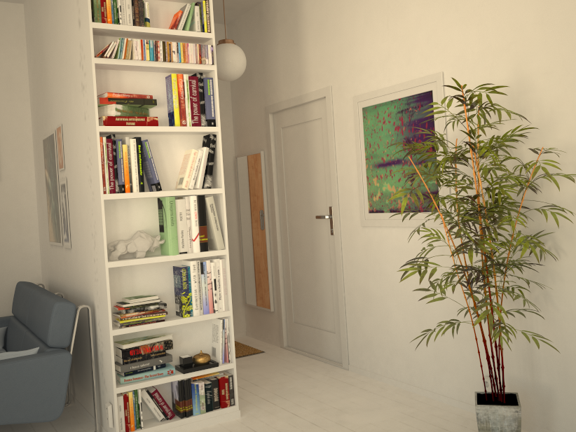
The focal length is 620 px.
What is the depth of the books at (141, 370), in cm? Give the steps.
Endpoints: (115, 367), (166, 366)
Real span ~ 28.3 cm
Span in the image = sqrt((166 - 115)**2 + (367 - 366)**2) = 51 px
Distance = focal length * real span / span in the image = 620 * 28.3 / 51 = 344.0 cm
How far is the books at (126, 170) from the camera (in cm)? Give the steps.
Endpoints: (124, 143), (127, 192)
Real span ~ 27.1 cm
Span in the image = sqrt((127 - 124)**2 + (192 - 143)**2) = 49 px
Distance = focal length * real span / span in the image = 620 * 27.1 / 49 = 342.9 cm
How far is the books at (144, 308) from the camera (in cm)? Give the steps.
Endpoints: (118, 310), (166, 304)
Real span ~ 26.9 cm
Span in the image = sqrt((166 - 118)**2 + (310 - 304)**2) = 48 px
Distance = focal length * real span / span in the image = 620 * 26.9 / 48 = 347.5 cm
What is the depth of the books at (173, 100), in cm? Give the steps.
Endpoints: (170, 74), (174, 126)
Real span ~ 29.8 cm
Span in the image = sqrt((174 - 170)**2 + (126 - 74)**2) = 52 px
Distance = focal length * real span / span in the image = 620 * 29.8 / 52 = 355.3 cm
